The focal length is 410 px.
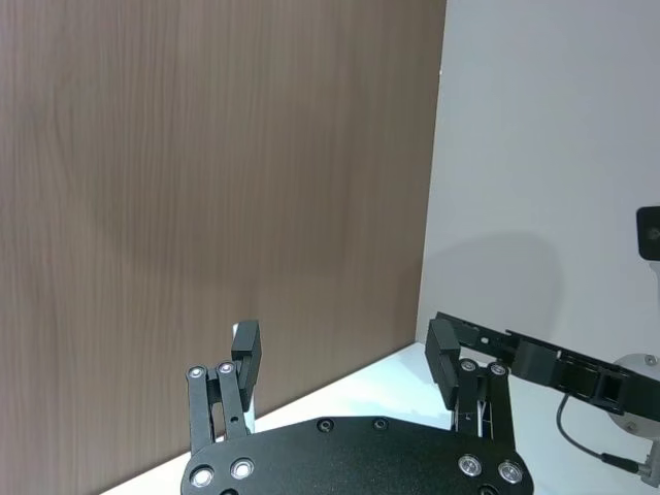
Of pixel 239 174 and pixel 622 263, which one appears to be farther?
pixel 622 263

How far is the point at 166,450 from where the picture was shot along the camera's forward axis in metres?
0.422

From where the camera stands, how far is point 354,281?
23.82 inches

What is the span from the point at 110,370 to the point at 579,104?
0.629 m

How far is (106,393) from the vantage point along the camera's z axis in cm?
35.9

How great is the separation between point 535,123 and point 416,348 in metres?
0.439

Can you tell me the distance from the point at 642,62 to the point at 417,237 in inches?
15.01

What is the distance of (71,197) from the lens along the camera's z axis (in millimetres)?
307

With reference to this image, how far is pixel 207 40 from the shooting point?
36.4 centimetres

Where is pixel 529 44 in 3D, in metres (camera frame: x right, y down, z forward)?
(0.280, -0.292, 0.567)

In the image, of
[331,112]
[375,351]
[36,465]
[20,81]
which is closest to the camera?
[20,81]

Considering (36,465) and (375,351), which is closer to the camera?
(36,465)

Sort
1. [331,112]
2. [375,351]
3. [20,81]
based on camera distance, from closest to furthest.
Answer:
[20,81]
[331,112]
[375,351]

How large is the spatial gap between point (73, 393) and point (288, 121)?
1.094 feet

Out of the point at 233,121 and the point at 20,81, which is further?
the point at 233,121

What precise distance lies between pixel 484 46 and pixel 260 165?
41.9 centimetres

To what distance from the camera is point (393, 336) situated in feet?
2.380

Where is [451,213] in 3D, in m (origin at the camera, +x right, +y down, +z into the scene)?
(0.206, -0.066, 0.696)

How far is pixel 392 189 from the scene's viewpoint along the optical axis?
2.071 feet

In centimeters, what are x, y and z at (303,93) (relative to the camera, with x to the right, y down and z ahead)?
(-3.0, -18.0, 46.0)

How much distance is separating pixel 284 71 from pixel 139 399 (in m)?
0.362

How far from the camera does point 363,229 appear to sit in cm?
59.7

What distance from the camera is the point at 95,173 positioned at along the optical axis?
318 mm
